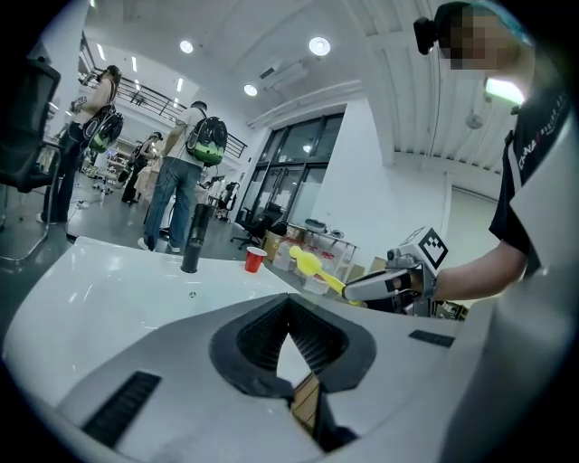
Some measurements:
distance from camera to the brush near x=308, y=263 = 21 cm
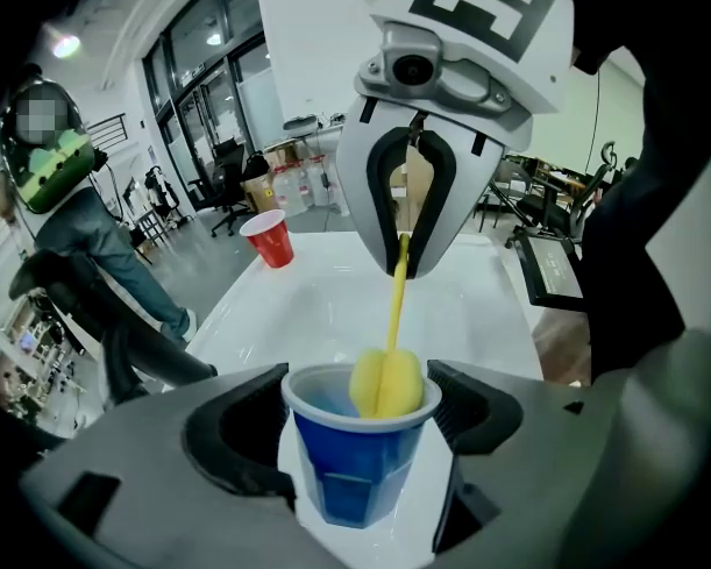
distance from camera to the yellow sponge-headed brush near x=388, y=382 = 8 cm
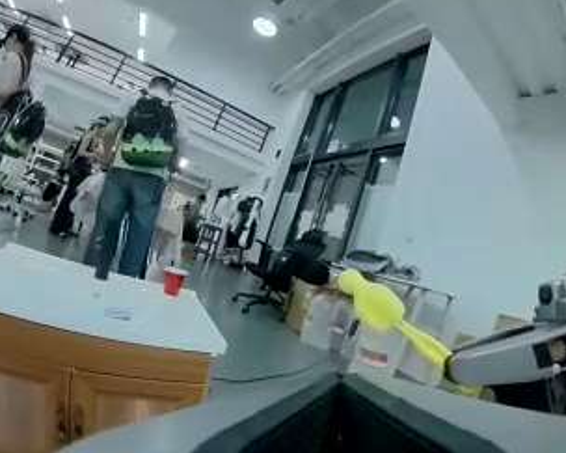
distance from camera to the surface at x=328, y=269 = 282 cm
